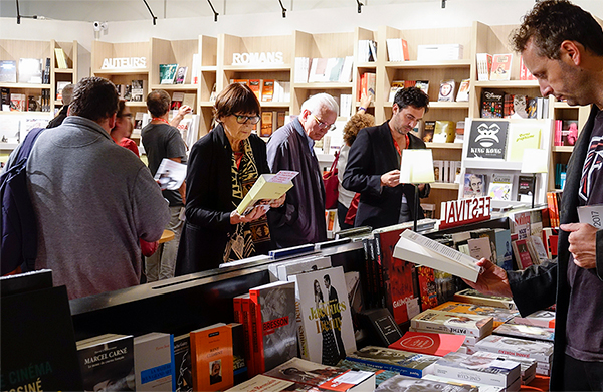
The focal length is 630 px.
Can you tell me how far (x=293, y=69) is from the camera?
23.6 ft

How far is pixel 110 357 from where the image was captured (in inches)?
55.2

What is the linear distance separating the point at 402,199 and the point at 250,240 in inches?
62.2

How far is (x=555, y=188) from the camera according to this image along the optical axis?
20.0ft

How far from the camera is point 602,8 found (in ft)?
19.9

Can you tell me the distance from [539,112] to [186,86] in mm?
4290

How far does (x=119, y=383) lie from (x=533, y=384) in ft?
4.41

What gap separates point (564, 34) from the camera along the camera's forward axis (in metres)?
1.57

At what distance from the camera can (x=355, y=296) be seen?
2.31 meters

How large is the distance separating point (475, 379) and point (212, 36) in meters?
7.09

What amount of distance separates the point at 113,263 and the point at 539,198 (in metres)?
4.15

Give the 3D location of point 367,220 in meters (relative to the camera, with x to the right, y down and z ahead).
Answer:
(0.41, 0.15, 3.95)

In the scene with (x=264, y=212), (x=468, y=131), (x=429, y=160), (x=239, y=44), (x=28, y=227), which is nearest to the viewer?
(x=28, y=227)

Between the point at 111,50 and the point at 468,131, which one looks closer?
the point at 468,131

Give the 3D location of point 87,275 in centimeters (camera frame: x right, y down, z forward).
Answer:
(-74, 28, 220)

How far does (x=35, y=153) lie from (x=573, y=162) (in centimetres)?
172

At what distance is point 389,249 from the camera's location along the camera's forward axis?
2.47m

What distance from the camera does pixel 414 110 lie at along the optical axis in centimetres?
396

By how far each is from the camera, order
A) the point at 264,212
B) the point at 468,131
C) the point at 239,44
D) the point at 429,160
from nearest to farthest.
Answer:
the point at 264,212, the point at 429,160, the point at 468,131, the point at 239,44

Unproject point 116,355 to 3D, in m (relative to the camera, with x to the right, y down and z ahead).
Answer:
(-0.41, 0.35, 1.41)

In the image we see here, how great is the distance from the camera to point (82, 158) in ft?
7.19

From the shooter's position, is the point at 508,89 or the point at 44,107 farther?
the point at 44,107

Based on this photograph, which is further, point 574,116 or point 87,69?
point 87,69
